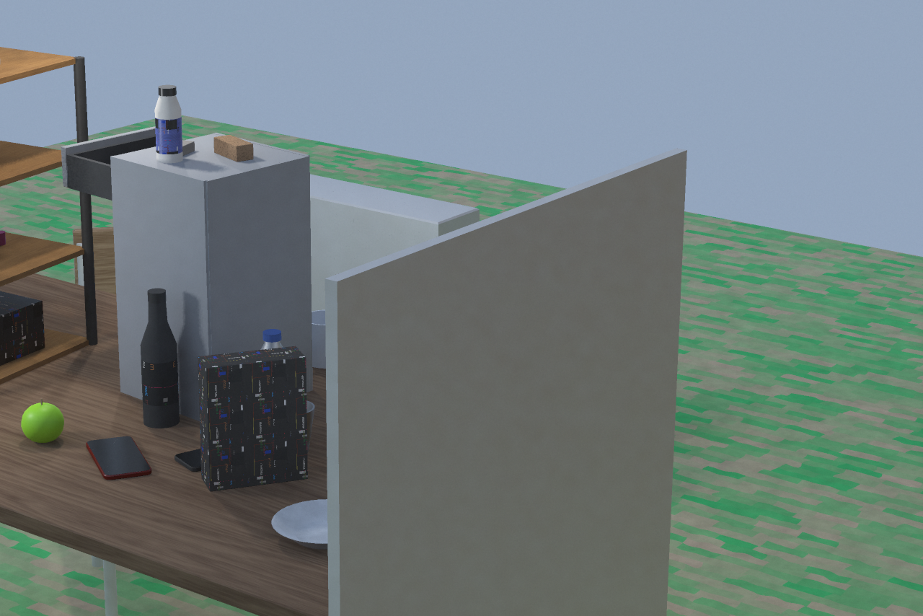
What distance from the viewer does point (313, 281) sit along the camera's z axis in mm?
5175

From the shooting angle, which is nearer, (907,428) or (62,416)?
(62,416)

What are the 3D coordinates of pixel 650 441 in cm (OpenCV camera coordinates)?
(30.7, 21.8, 345.1)

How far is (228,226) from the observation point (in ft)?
11.401

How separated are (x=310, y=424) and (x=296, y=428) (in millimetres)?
116

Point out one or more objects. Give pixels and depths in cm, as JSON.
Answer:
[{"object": "bottle", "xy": [168, 125], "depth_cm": 350.5}]

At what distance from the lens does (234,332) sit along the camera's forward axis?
3537mm

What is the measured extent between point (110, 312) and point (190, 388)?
0.606 metres

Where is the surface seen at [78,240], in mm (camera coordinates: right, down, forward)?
(-888, -157, 4923)

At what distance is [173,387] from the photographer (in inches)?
138.71

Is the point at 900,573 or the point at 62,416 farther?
the point at 900,573

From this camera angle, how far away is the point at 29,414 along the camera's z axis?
3.439 meters

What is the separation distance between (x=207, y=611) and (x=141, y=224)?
163.8cm

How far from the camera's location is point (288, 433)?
3298 millimetres

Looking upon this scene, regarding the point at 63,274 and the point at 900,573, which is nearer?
the point at 900,573

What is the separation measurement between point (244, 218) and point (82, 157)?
349 millimetres

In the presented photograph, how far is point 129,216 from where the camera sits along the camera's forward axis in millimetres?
3566

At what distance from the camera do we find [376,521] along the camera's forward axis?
286.2 cm
